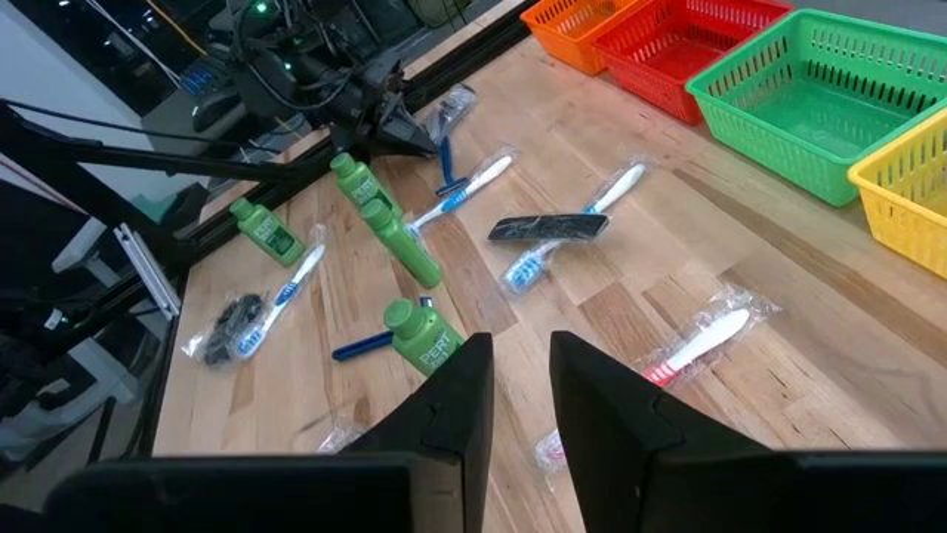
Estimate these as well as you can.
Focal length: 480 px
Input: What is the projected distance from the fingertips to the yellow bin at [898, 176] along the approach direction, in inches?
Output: About 7.3in, forward only.
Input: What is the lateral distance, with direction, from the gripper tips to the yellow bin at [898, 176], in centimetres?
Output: About 23.4cm to the right, I think.
